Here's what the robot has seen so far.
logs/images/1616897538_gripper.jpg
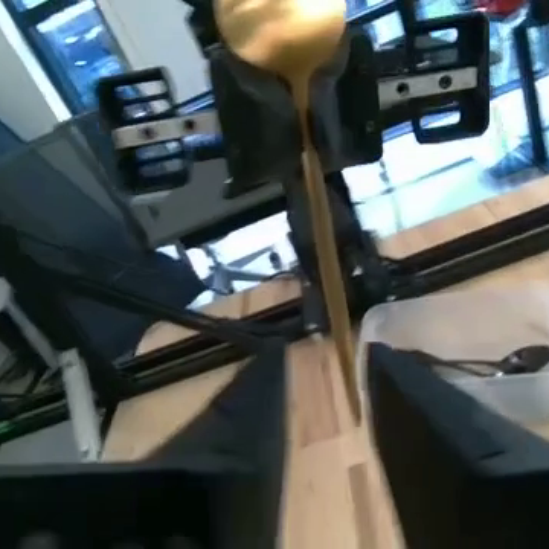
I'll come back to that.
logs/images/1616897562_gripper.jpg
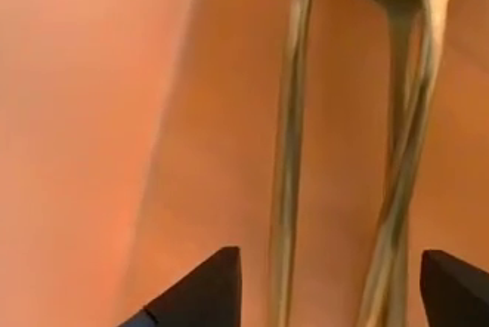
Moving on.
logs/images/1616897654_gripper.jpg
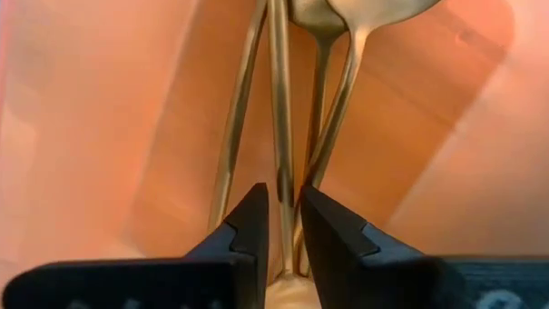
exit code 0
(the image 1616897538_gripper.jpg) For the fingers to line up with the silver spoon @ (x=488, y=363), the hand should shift 0.187 metres right.
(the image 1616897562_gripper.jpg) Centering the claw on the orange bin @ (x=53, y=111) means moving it 0.078 metres left and 0.028 metres up.
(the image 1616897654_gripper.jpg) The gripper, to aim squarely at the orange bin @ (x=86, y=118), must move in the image up.
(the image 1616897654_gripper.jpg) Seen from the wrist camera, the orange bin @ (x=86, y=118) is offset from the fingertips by 0.084 metres left.
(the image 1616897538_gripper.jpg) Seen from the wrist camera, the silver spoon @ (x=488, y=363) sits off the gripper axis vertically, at 0.203 metres down.
